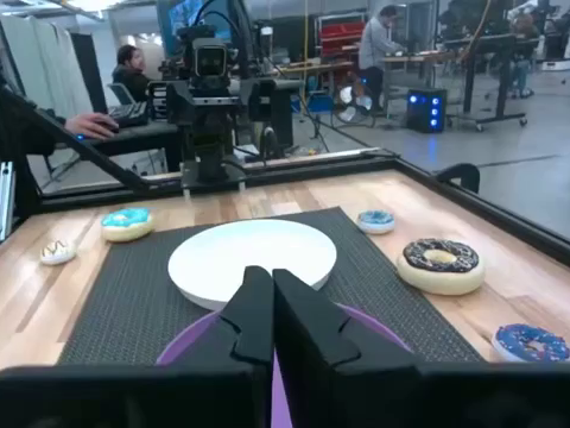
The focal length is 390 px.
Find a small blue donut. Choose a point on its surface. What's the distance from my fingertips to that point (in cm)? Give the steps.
Where the fingertips would meet: at (273, 282), depth ≈ 10.9 cm
Small blue donut: at (126, 218), depth ≈ 59.4 cm
Ahead = object depth - fingertip depth = 59.4 - 10.9 = 48.5 cm
Right of the fingertips ≈ -18.0 cm
Down from the fingertips ≈ -1.7 cm
Total distance = √(ahead² + right² + down²) = √(48.5² + (-18.0)² + (-1.7)²) = 51.8 cm
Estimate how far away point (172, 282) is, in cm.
46.2
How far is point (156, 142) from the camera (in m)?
1.12
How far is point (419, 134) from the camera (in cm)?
400.3
